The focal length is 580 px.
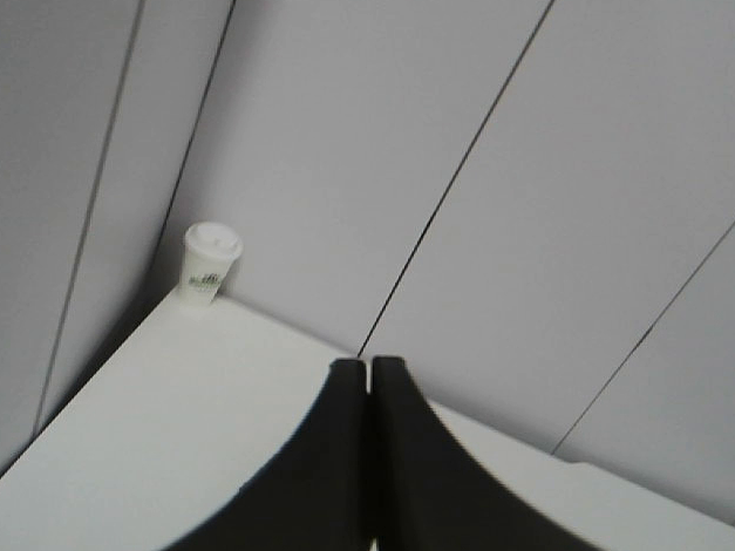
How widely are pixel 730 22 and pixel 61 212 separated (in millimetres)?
671

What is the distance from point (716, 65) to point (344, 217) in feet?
1.50

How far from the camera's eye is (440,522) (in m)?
0.07

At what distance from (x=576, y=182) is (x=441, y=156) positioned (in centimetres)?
16.7

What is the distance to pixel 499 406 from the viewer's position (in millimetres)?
908

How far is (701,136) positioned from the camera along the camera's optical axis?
0.67 metres

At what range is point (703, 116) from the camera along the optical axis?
654 millimetres

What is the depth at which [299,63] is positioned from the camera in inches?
25.74

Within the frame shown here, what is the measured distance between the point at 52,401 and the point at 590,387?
706 mm

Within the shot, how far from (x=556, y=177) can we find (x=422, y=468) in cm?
67.5

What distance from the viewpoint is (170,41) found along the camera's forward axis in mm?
475

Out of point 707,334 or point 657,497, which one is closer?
point 707,334

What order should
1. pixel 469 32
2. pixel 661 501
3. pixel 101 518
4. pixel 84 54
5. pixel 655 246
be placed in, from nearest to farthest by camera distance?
pixel 84 54, pixel 101 518, pixel 469 32, pixel 655 246, pixel 661 501

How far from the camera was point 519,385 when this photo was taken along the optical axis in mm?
881

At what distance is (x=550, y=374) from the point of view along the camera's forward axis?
0.86 metres

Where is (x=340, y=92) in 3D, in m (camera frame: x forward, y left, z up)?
(0.667, 0.032, 0.214)

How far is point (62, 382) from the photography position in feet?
2.01

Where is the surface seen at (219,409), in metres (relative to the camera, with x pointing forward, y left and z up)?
(0.699, 0.176, -0.159)

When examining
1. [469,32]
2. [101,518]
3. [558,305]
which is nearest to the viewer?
[101,518]

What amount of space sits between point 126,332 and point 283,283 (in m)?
0.23

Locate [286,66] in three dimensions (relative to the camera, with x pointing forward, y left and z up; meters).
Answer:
(0.656, 0.093, 0.241)

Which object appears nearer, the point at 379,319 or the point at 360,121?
the point at 360,121

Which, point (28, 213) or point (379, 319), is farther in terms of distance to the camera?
point (379, 319)
